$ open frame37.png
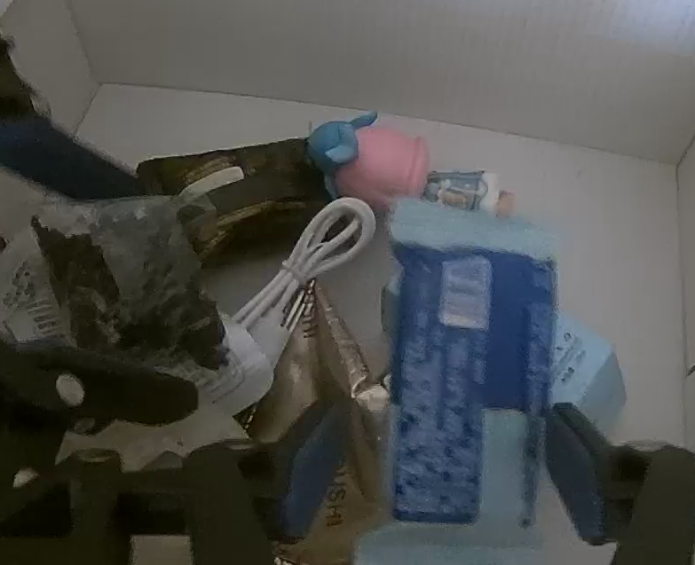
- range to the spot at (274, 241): 22cm
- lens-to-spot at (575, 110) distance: 24cm
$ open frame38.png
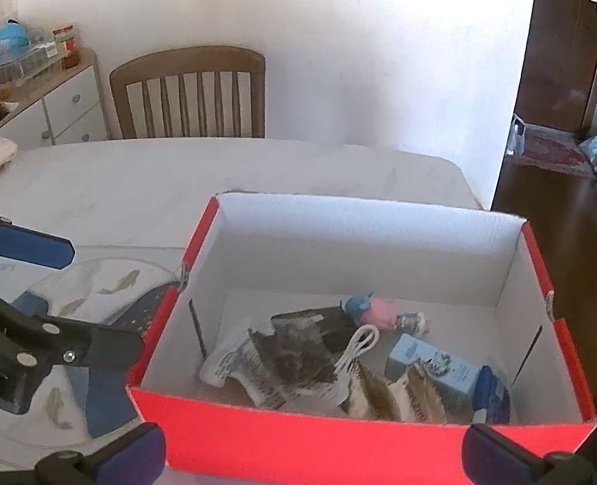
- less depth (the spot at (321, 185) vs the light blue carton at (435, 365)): The light blue carton at (435, 365)
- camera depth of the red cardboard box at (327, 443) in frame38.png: 23cm
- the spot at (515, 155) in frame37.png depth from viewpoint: 26cm
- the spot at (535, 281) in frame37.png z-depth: 16cm
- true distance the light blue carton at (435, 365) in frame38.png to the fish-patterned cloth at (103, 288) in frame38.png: 34cm
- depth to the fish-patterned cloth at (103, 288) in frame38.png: 46cm
